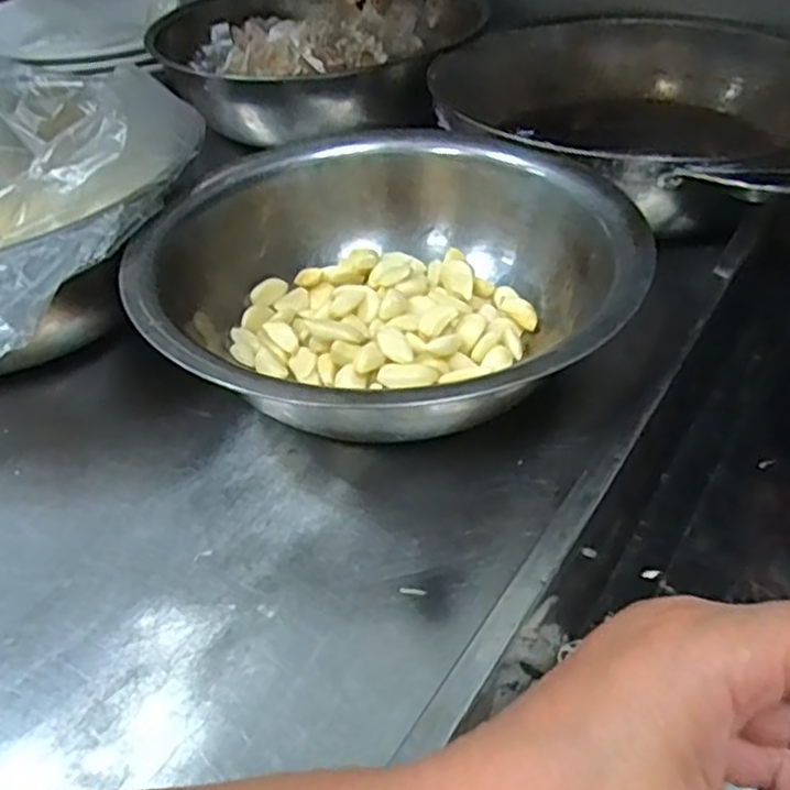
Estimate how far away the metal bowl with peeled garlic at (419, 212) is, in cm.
44.3
